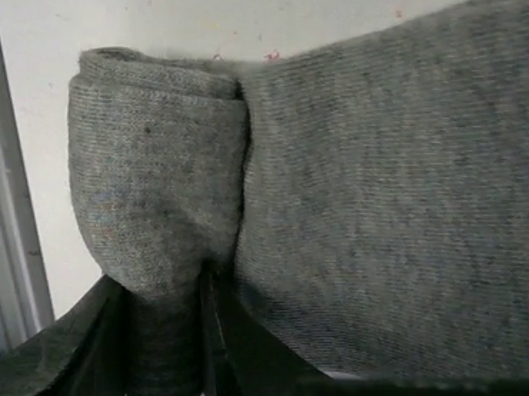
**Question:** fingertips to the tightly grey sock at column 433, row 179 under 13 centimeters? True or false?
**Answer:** true

